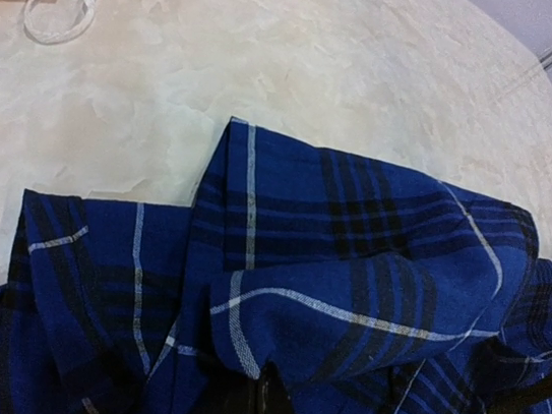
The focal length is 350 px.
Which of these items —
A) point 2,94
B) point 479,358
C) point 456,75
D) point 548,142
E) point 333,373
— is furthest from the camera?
point 548,142

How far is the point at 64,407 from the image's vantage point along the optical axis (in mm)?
88

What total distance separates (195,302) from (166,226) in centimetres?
3.4

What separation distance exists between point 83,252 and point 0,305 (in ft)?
0.126

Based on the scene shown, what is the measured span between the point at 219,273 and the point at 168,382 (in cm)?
4.5

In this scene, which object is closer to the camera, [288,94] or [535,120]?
[288,94]

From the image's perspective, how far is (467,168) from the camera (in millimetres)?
266

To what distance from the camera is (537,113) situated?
1.413 feet

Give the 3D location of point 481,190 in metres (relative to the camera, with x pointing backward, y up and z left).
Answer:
(-0.265, 0.013, -0.179)

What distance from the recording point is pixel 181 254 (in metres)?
0.131

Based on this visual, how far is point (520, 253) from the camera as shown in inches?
5.45

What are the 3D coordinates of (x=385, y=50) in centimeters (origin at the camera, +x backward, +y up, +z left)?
(-27.6, 13.8, -9.9)

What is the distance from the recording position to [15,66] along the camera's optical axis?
5.42 inches

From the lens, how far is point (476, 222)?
143 mm

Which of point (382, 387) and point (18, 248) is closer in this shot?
point (18, 248)

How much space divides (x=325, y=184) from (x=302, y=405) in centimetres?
9.9

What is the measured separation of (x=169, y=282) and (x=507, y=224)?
0.521ft

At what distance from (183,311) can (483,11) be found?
28.40 inches

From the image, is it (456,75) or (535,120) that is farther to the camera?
(535,120)

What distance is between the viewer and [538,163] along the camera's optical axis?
35.9 cm

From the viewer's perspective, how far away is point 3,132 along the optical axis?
12.7 cm

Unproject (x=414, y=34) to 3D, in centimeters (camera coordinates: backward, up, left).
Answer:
(-31.6, 18.1, -14.9)

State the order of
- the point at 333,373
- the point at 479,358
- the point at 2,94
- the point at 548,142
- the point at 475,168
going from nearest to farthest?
the point at 333,373
the point at 2,94
the point at 479,358
the point at 475,168
the point at 548,142
